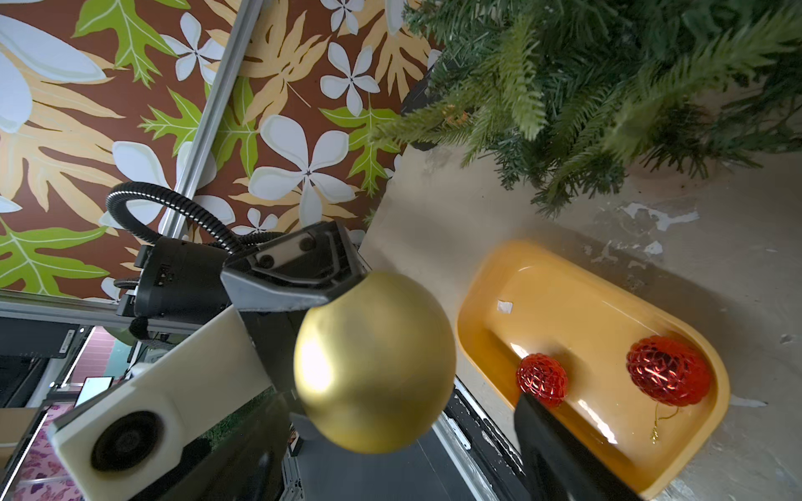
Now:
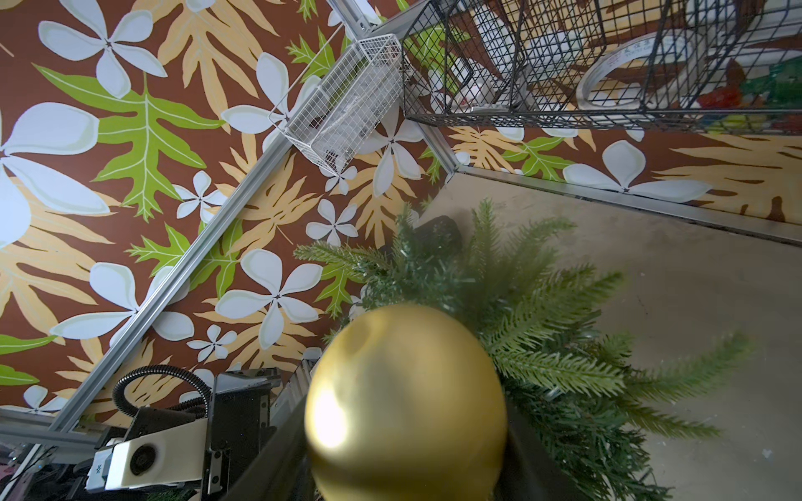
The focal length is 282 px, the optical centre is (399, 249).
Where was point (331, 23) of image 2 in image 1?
out of view
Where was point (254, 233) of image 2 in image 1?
[266, 95]
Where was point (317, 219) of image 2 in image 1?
[330, 71]
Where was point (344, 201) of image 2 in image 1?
[356, 44]
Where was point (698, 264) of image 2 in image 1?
out of view
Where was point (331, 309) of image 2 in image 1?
[366, 186]
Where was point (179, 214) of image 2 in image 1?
[180, 75]
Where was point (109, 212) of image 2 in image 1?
[106, 77]
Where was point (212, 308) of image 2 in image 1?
[245, 189]
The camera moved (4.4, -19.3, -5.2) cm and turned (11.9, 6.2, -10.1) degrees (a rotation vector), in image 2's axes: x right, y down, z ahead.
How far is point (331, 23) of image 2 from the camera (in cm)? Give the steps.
In image 1: out of view, so can't triangulate
Depth by eye: about 61.6 cm
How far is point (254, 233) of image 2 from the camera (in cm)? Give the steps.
In image 1: (266, 95)
Lens distortion: small, but non-square pixels can throw off triangulation
Depth by eye: about 67.1 cm
